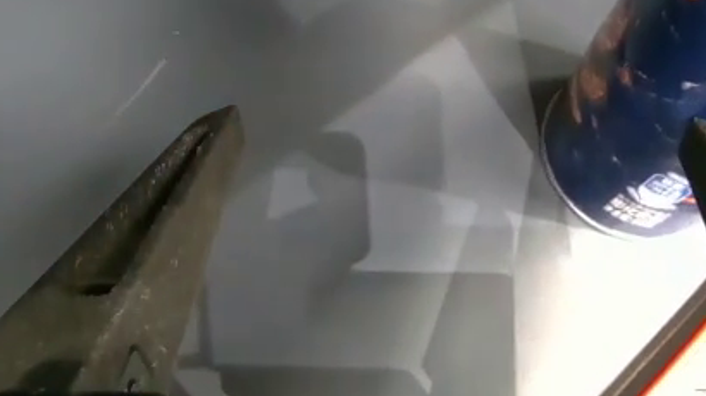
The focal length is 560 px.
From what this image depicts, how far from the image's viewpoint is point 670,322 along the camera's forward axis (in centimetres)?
17.7

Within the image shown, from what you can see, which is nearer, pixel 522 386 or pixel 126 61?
pixel 522 386

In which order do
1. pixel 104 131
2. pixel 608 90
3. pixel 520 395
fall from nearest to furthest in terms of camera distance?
pixel 608 90
pixel 520 395
pixel 104 131

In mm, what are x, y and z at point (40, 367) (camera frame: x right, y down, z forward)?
(-38, 20, 74)

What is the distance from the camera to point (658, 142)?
0.428 feet

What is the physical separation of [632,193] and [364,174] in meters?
0.087

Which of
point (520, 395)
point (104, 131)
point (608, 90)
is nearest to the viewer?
point (608, 90)

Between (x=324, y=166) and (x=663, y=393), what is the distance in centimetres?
13.4

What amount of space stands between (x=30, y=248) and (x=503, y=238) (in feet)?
0.507

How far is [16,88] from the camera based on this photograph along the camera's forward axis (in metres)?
0.214

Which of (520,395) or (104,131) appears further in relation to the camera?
(104,131)

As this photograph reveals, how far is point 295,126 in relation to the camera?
0.203 meters

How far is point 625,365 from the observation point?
173 mm

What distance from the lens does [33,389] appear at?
0.234 feet

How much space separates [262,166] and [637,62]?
125 millimetres

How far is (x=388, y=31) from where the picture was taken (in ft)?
0.704

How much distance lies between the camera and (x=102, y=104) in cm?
21.0

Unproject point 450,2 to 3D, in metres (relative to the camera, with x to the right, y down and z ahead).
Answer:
(0.040, -0.079, 0.218)

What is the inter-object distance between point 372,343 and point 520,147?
0.086m

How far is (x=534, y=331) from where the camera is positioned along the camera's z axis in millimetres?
176

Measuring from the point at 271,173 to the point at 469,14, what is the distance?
10.0 centimetres

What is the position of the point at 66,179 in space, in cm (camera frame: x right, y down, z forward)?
(-9.6, -0.7, 20.1)

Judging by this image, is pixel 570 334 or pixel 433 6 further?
pixel 433 6
